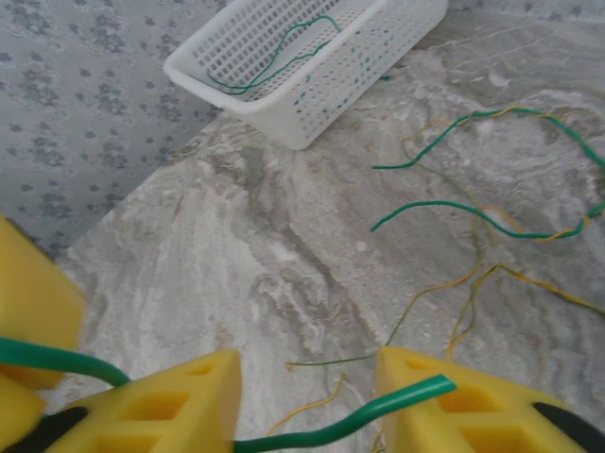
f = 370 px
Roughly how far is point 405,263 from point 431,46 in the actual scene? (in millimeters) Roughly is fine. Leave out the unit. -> 309
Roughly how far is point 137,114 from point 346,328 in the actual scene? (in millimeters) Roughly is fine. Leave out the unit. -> 474
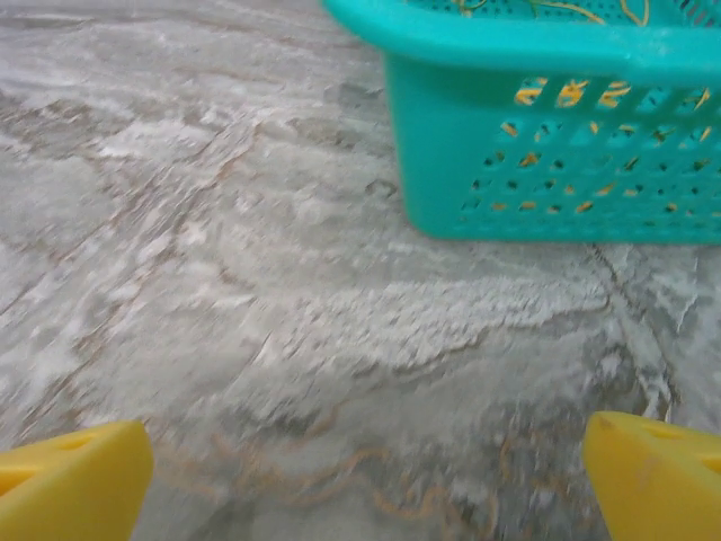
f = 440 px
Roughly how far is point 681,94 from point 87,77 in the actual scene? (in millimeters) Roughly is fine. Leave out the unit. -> 286
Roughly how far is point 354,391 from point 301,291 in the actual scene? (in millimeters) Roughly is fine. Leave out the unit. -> 45
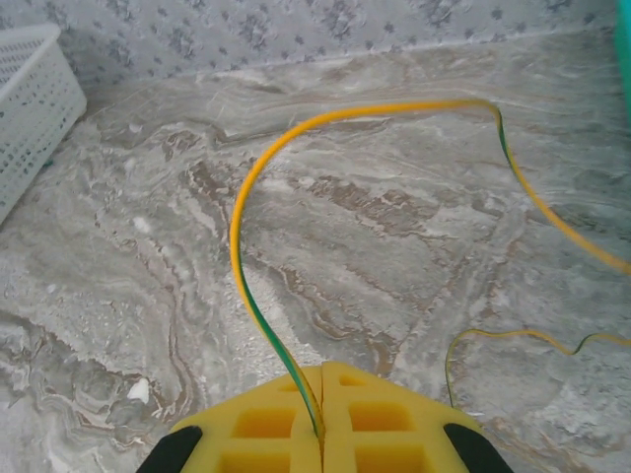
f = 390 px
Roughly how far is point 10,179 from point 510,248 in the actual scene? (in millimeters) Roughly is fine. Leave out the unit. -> 577
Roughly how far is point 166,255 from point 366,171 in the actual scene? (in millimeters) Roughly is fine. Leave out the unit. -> 212
